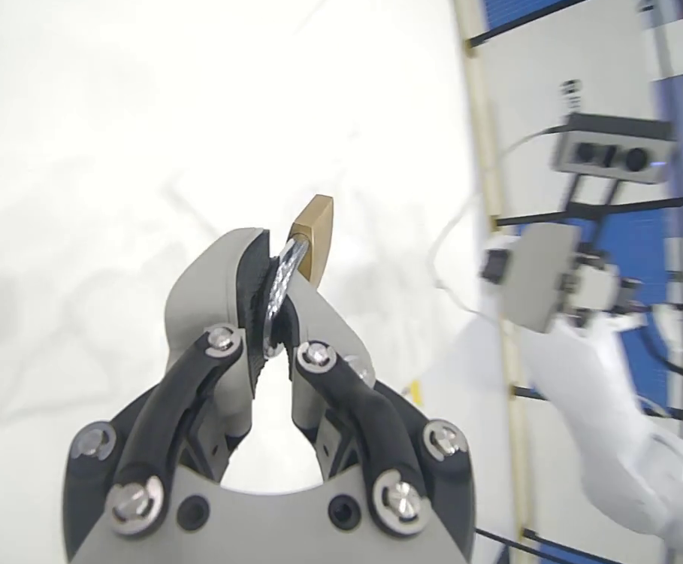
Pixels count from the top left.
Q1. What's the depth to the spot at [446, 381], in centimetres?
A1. The depth is 230.8 cm.

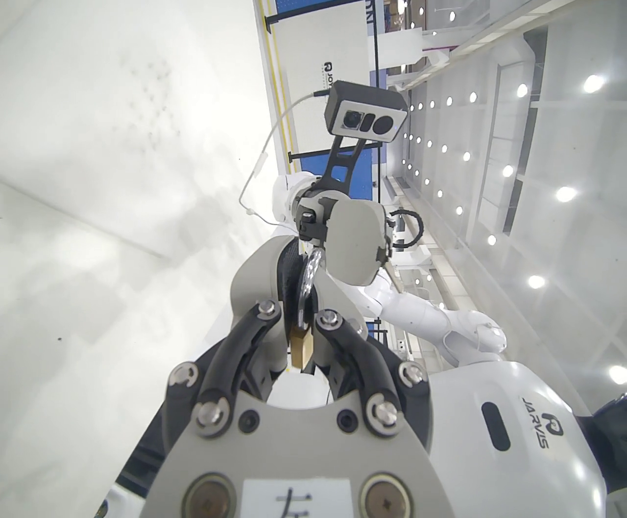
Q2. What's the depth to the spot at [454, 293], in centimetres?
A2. The depth is 590.1 cm.

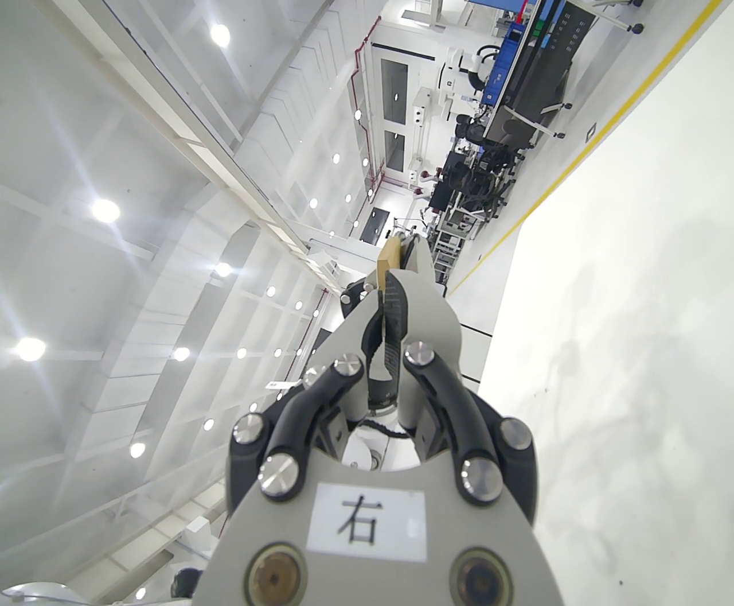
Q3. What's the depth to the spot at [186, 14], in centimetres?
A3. The depth is 273.7 cm.

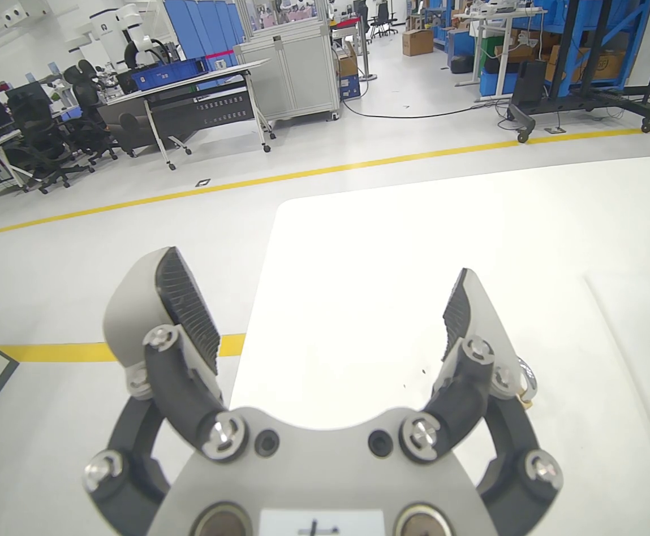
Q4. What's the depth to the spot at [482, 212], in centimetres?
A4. The depth is 41.3 cm.

